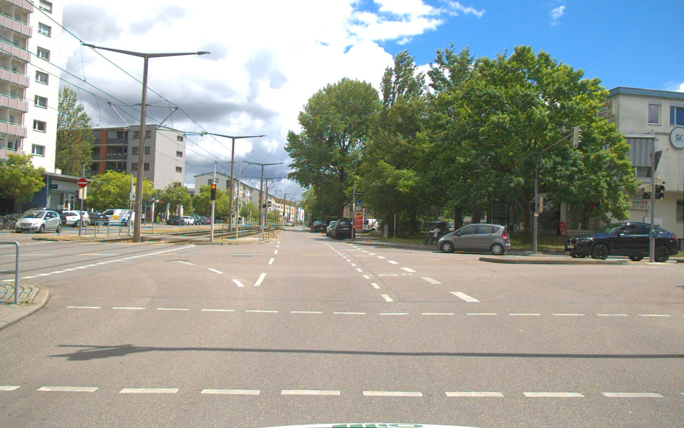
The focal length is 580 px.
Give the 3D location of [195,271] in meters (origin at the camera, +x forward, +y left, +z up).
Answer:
(15.20, 4.02, -1.54)

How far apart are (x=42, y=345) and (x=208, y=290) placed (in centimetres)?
475

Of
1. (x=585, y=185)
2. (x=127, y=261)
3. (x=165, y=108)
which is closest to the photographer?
(x=127, y=261)

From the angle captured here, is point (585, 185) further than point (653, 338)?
Yes

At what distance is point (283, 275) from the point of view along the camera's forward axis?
575 inches

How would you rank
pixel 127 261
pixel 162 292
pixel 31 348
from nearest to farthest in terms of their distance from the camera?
pixel 31 348 < pixel 162 292 < pixel 127 261

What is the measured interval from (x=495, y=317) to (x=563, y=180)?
96.0 ft

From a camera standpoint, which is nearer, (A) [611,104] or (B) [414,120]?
(A) [611,104]

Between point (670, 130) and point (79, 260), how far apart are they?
39261 millimetres

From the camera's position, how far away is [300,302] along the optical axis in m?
10.1

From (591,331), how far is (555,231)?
138ft

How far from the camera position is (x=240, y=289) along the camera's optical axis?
11.7 meters

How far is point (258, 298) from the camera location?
10.4 meters

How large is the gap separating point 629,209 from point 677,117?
9.86 m

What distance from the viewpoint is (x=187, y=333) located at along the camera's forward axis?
731cm

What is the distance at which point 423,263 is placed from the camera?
19.6 m

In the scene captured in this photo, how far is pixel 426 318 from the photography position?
8.60 meters

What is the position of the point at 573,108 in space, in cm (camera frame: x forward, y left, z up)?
(3324, -1306, 559)

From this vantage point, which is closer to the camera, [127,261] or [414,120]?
[127,261]

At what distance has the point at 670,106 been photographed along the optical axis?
134 feet

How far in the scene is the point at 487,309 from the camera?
9.61m

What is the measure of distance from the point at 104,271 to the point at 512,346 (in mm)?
11370

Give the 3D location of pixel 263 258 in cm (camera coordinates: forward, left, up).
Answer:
(2126, 313, -167)
